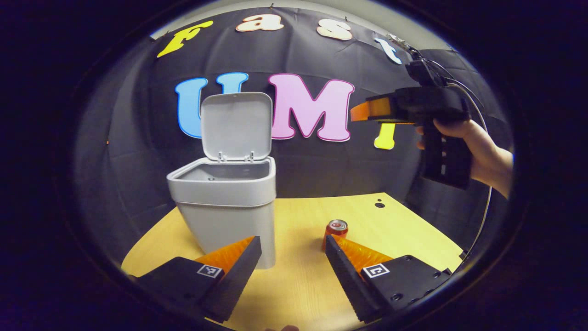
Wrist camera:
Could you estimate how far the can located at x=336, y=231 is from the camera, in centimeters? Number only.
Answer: 36.7
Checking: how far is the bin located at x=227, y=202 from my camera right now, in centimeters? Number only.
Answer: 21.5
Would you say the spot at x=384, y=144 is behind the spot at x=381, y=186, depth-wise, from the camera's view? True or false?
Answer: false
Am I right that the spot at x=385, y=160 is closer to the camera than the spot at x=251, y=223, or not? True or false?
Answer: false
